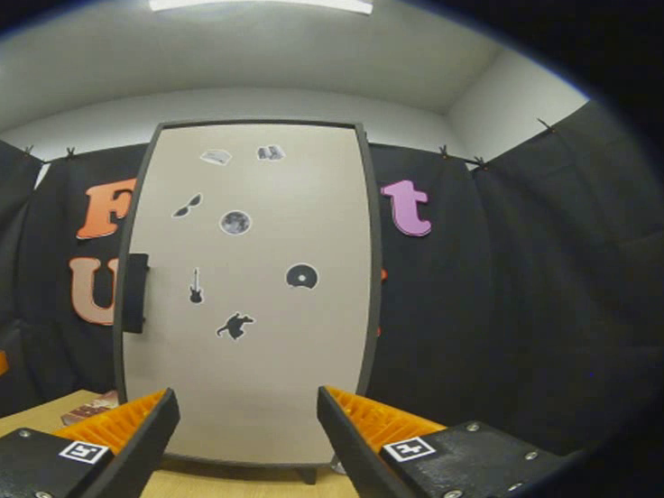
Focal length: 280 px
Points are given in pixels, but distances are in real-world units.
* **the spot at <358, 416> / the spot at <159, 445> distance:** 9.5 centimeters
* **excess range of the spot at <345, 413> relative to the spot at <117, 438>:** 5.3 centimeters
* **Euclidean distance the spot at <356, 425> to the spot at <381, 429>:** 1.2 centimeters
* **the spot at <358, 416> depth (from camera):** 10.4 centimeters
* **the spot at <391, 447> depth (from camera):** 6.7 centimeters
